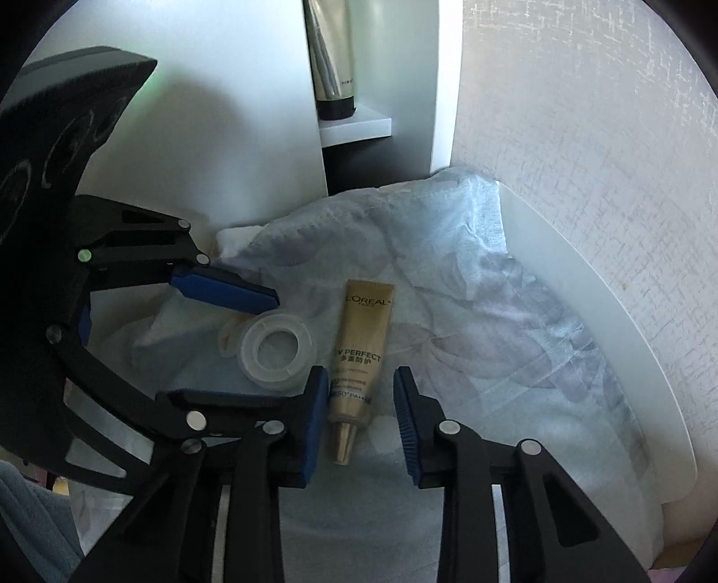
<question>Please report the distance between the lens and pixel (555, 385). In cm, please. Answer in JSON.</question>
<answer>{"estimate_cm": 11.5}</answer>
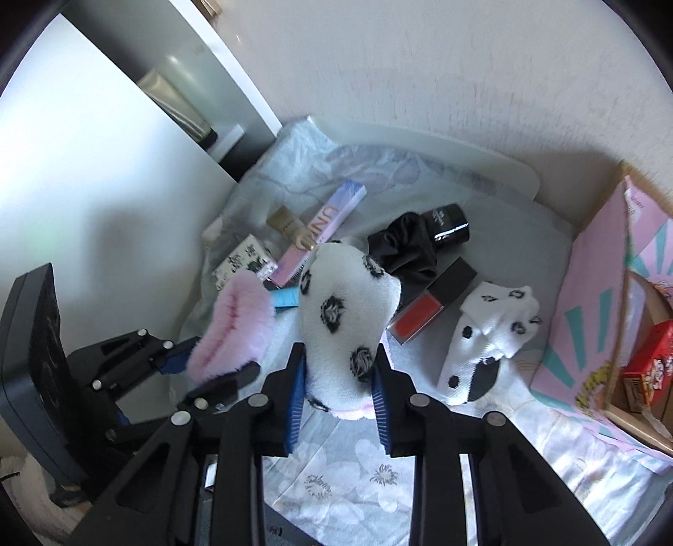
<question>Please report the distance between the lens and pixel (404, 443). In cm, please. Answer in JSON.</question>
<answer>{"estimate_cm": 6.3}</answer>
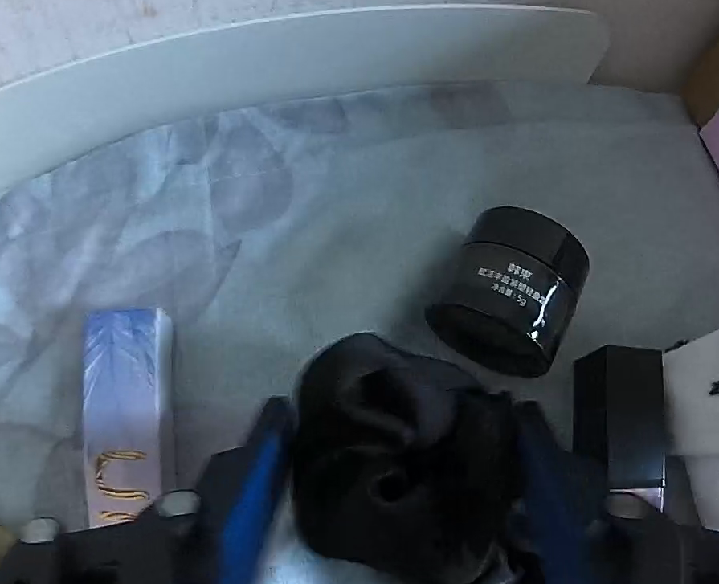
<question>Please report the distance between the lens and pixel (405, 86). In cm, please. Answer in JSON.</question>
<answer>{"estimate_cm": 17.5}</answer>
